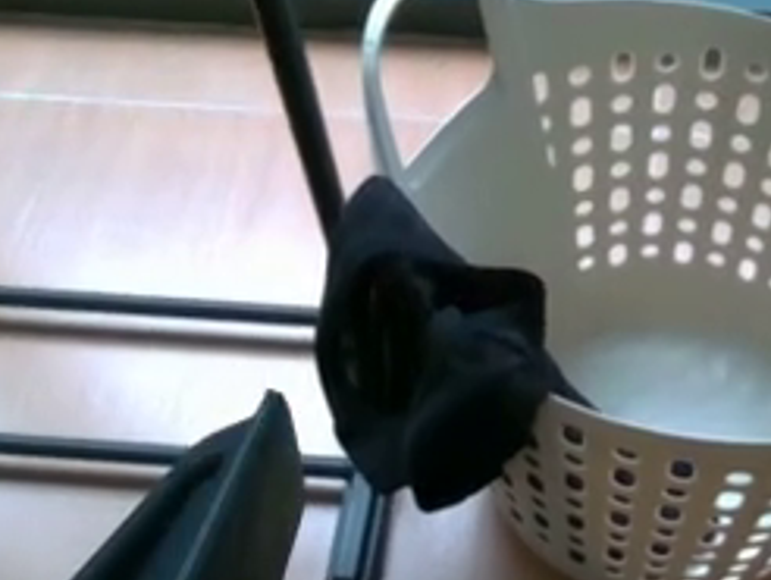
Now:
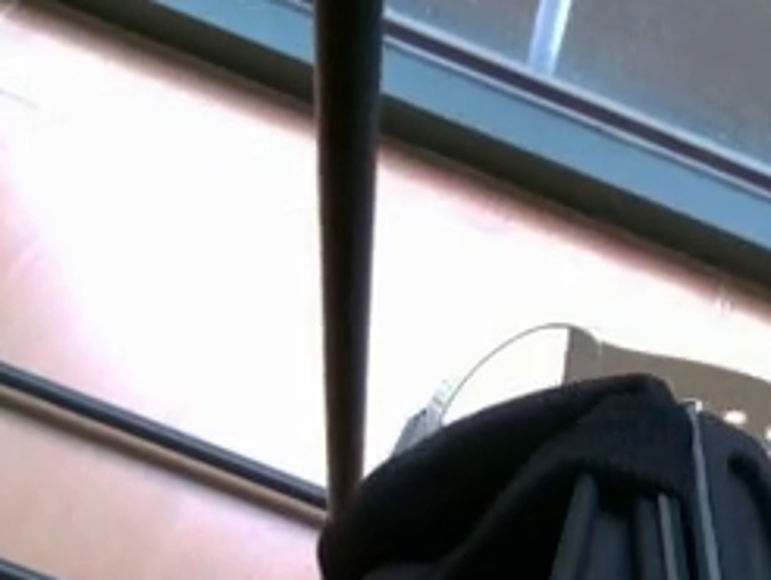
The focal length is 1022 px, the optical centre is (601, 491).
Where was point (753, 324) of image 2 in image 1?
hidden
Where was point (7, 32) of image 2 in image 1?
out of view
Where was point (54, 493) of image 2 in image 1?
[106, 384]
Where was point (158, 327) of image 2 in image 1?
[157, 233]
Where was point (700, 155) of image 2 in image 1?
out of view
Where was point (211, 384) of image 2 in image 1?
[217, 263]
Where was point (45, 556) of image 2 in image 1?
[113, 434]
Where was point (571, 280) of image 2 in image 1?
hidden
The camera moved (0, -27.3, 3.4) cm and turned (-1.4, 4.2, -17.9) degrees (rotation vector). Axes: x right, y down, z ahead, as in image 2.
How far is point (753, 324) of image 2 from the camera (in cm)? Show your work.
In image 1: hidden, so can't triangulate
Depth by eye ≈ 116.5 cm
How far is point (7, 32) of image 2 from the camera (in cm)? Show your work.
In image 1: out of view, so can't triangulate
Depth by eye ≈ 106.0 cm
